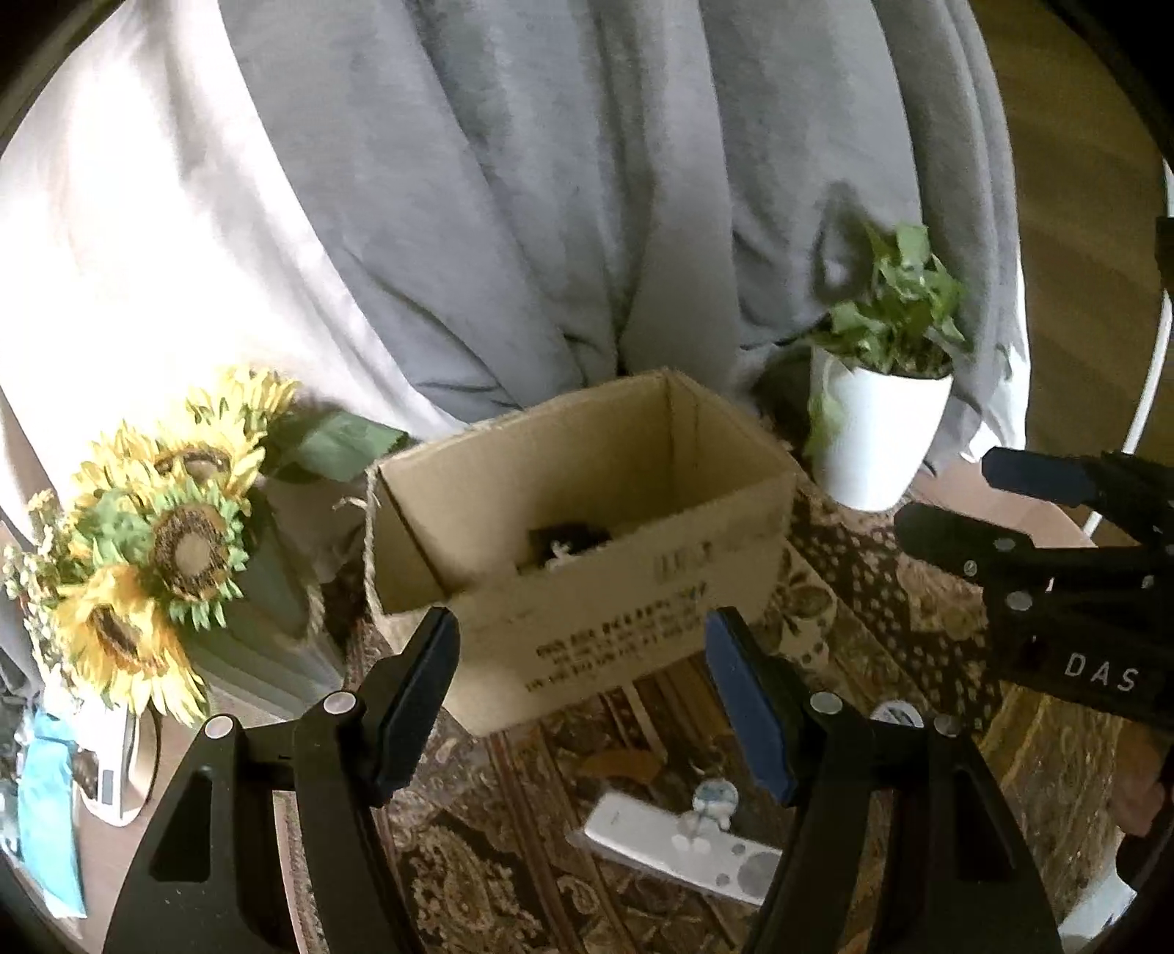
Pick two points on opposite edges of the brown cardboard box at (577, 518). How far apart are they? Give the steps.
Actual span ≈ 19.7 cm
Endpoints: (538, 407), (633, 678)
Span in the image = √((633 - 538)² + (678 - 407)²) = 287 px
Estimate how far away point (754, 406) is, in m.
0.485
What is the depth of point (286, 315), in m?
0.261
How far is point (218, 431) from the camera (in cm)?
20.0
